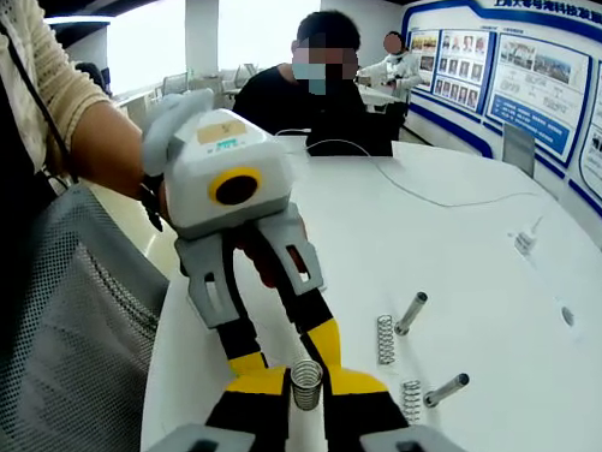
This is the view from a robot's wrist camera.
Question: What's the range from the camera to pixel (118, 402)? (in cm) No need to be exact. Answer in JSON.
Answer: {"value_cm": 15}

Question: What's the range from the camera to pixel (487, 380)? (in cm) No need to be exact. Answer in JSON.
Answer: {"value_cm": 17}

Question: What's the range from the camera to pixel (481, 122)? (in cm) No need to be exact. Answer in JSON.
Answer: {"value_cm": 215}

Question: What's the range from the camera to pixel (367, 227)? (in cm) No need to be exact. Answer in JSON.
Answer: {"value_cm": 38}

